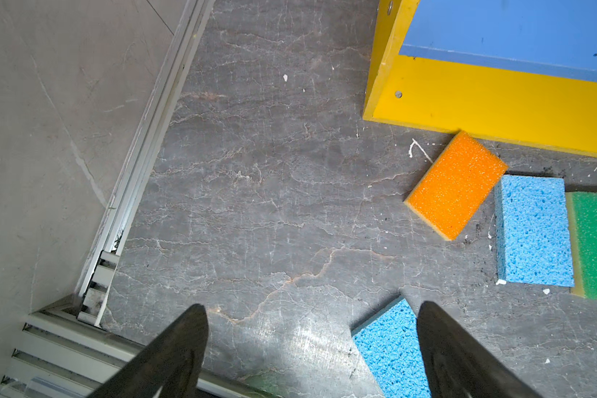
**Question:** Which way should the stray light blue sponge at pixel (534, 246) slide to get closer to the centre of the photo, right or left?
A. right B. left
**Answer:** B

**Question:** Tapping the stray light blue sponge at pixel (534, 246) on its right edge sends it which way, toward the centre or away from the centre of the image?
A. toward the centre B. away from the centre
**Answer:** A

